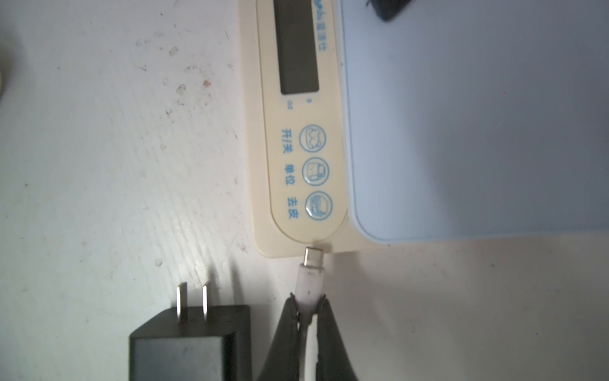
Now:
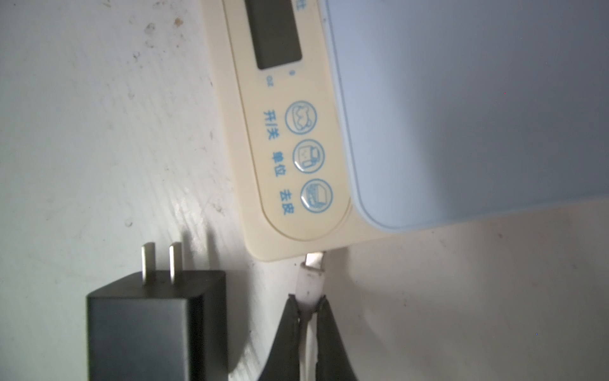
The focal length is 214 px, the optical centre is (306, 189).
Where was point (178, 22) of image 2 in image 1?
[206, 83]
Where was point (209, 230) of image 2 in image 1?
[234, 268]
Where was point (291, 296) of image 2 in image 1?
on the gripper
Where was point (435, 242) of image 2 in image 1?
[437, 273]
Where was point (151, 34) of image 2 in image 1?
[182, 93]
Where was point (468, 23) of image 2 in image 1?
[457, 99]
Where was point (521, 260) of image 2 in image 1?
[513, 287]
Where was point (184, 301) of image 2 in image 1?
[219, 339]
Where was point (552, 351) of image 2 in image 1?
[546, 369]
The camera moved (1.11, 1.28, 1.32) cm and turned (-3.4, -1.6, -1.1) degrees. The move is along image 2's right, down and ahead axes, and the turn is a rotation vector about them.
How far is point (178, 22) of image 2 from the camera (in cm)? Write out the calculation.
In image 1: (206, 83)
Lens distortion: small, but non-square pixels can throw off triangulation
Depth by eye ≈ 10.4 cm
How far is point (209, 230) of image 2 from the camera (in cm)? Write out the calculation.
In image 1: (234, 268)
Lens distortion: small
With the camera's turn undone = (234, 268) rotated by (3.4, 1.6, 1.1) degrees = (241, 252)
Parallax in x = 241 − 209 = 32 px
Pixels from centre = 241 − 306 = -65 px
Depth = (focal length × move right − pixels from centre × move ahead) / parallax = (214 × 1.11 − (-65) × 1.32) / 32 = (237.54 − (-85.8)) / 32 = 323.34 / 32 = 10.1 cm
